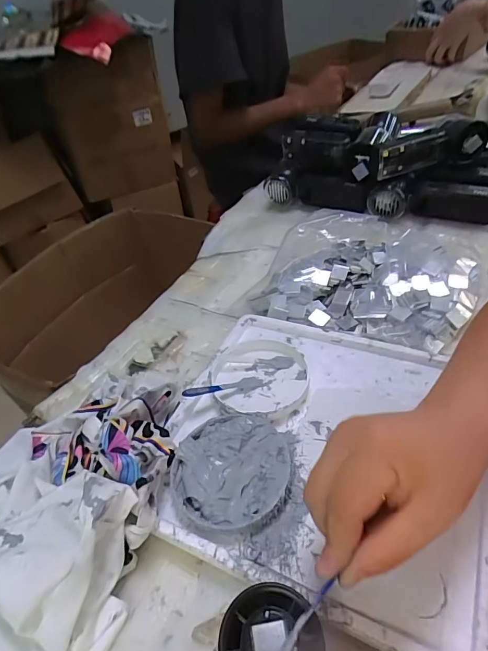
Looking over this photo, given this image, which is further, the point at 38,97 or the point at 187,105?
the point at 38,97

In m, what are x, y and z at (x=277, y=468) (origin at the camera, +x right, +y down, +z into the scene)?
(0.028, 0.117, 0.335)

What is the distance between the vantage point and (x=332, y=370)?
0.423 m

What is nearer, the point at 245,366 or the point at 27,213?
the point at 245,366

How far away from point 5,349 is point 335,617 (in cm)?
89.5

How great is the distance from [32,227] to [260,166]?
978 millimetres

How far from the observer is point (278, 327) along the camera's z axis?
1.566 feet

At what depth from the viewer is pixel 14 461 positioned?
37.9cm

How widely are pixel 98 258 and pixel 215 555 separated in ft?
2.983

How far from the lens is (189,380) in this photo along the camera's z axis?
455 millimetres

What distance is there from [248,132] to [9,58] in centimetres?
78.3

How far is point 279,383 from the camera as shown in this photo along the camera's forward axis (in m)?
0.415

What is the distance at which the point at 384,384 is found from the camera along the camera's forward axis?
400 mm

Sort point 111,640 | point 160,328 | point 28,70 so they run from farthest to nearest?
point 28,70 → point 160,328 → point 111,640

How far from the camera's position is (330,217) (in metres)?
0.543

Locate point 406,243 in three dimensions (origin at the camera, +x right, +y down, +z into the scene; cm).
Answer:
(20.9, -10.5, 52.8)

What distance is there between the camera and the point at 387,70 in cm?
97.6

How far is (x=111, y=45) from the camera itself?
1.229m

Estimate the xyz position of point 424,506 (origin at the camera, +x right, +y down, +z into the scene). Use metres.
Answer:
(0.094, 0.094, 0.214)

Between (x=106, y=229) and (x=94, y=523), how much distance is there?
0.842 metres

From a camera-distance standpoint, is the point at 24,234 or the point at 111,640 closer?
the point at 111,640

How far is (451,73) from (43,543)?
1190 millimetres

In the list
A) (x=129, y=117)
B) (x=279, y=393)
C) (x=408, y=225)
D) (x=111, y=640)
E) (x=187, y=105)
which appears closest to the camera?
(x=111, y=640)
